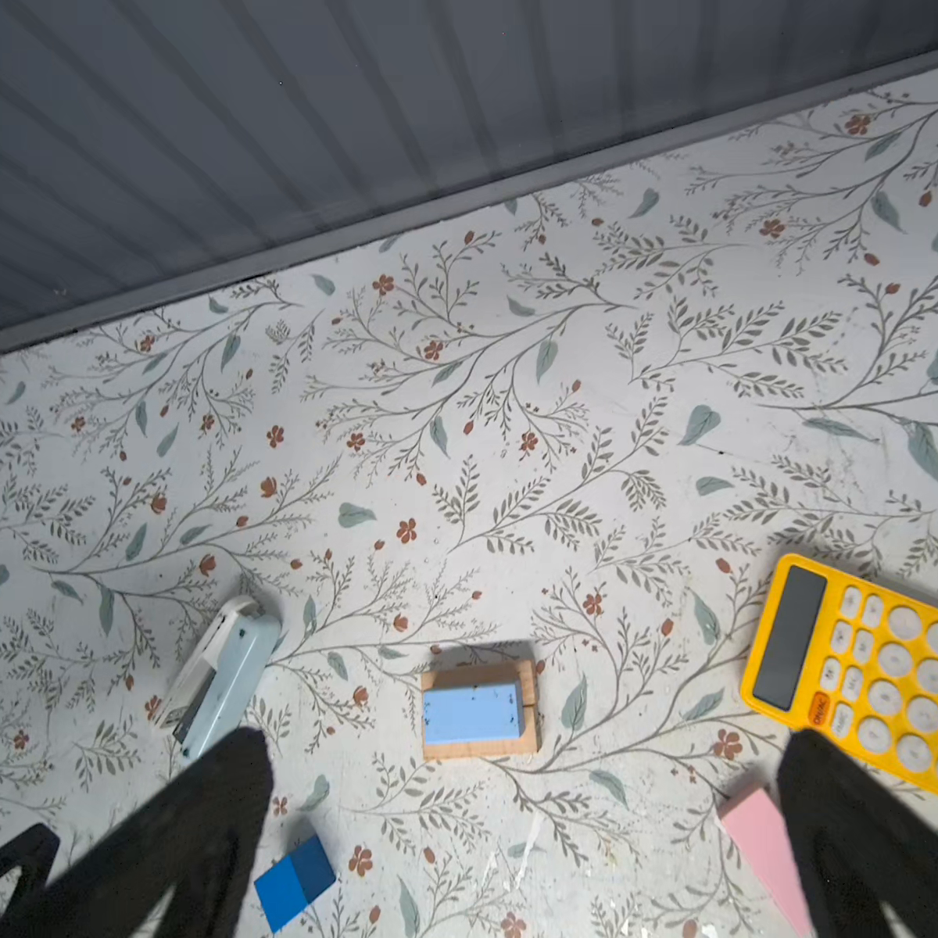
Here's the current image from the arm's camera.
If the light blue block at (467, 714) were stacked directly on top of the pale blue-white stapler, which way would the light blue block at (467, 714) have to shift sideways in the image: left or right?
left

Would 'it's to the right of the yellow calculator' be a correct hint for locating the pale blue-white stapler in this photo?
no

Moving leftward in the image from the light blue block at (467, 714), is the gripper heading toward or away from the yellow calculator?
away from

